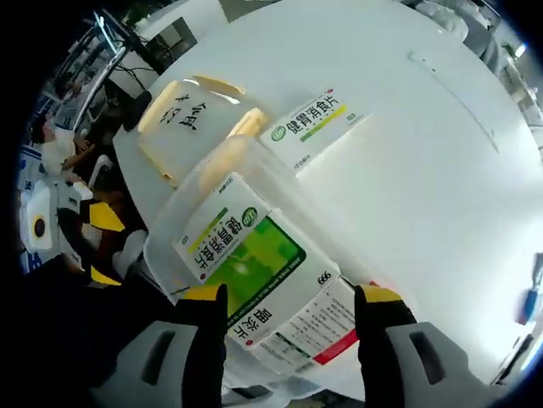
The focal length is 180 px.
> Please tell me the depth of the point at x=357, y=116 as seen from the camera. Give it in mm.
About 170 mm.
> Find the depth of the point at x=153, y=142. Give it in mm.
About 216 mm.
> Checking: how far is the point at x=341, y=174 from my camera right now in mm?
About 192 mm.
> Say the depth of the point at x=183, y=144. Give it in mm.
About 204 mm.
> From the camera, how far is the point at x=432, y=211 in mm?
About 176 mm.
